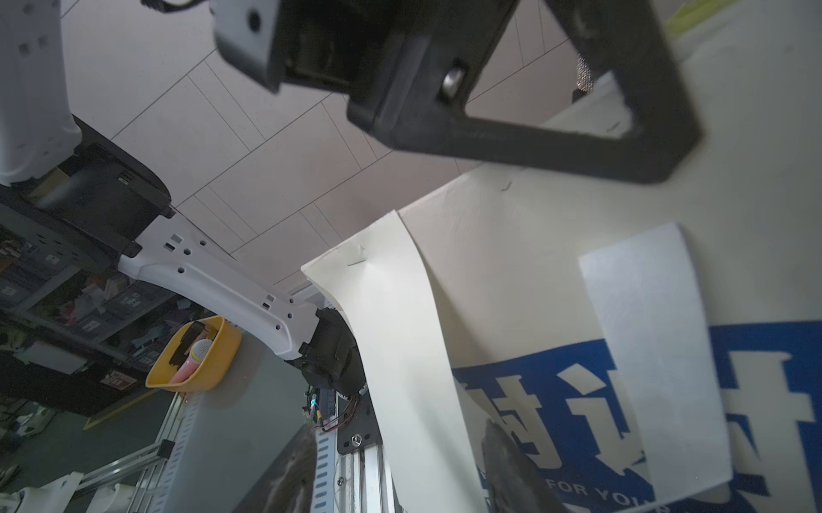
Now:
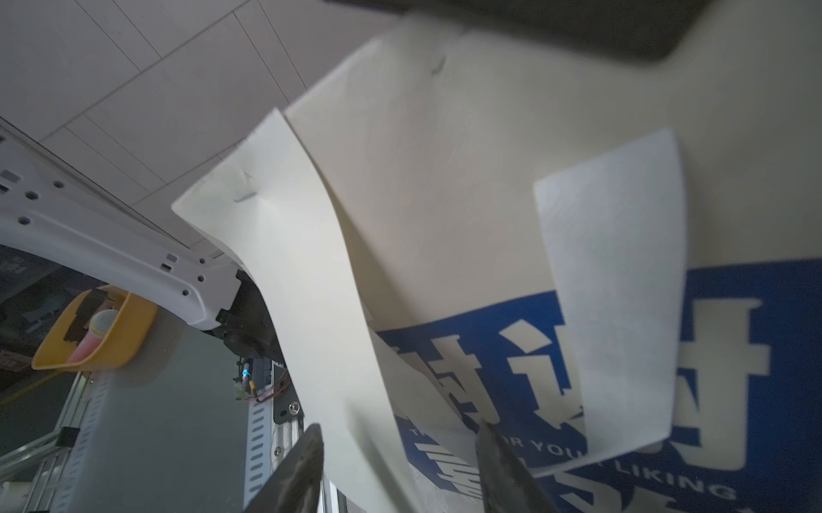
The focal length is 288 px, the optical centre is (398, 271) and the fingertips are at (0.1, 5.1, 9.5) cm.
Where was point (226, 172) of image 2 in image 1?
[348, 246]
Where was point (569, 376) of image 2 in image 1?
[626, 419]
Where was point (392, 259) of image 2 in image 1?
[469, 308]
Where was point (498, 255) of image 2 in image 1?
[556, 307]
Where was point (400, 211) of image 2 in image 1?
[478, 274]
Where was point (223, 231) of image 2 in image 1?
[334, 286]
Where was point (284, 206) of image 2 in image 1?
[387, 269]
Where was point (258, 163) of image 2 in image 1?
[372, 240]
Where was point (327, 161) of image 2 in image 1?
[424, 241]
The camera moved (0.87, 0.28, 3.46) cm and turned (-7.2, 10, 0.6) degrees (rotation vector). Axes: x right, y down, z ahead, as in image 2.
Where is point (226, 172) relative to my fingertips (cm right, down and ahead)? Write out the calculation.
Match in image 1: (348, 246)
Lens distortion: small
Corrected for the turn = (348, 246) rotated by (7.2, -10, -0.6) degrees = (292, 208)
Disparity in x = 292 - 226 = 66 px
Pixels from centre = 292 - 398 = -106 px
Depth = (focal length · move right - pixels from centre · move ahead) / disparity = (288 · 0.87 - (-106) · 3.46) / 66 = (250.56 - (-366.76)) / 66 = 617.32 / 66 = 9.4 cm
Right of the camera ≈ -5.6 cm
Down from the camera ≈ -3.0 cm
Offset = (right, down, depth) - fingertips = (-5.6, -3.0, 9.4) - (0.1, 5.1, 9.5) = (-5.7, -8.1, -0.1) cm
Is that point where the fingertips would close? no
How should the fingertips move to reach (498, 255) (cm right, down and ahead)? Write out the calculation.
Match in image 1: (556, 307)
Lens distortion: small, but non-square pixels can throw off triangulation
Depth ≈ 7.8 cm
Right of the camera = (x - centre x) · depth / focal length = (498 - 398) · 7.8 / 288 = 2.7 cm
Down from the camera = (y - centre y) · depth / focal length = (255 - 271) · 7.8 / 288 = -0.4 cm
Offset = (right, down, depth) - fingertips = (2.7, -0.4, 7.8) - (0.1, 5.1, 9.5) = (2.6, -5.5, -1.7) cm
Is that point where the fingertips would close? no
